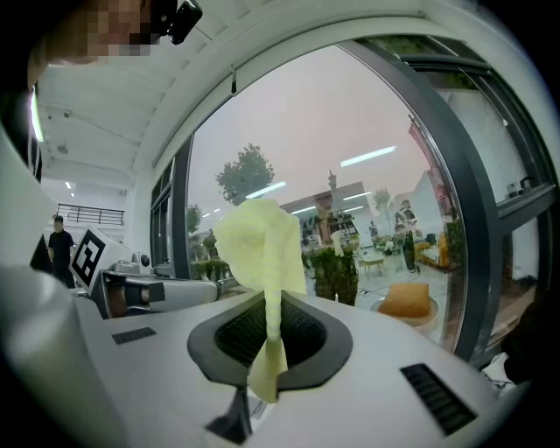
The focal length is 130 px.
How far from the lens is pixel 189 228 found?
1022 mm

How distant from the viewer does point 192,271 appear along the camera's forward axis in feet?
3.104
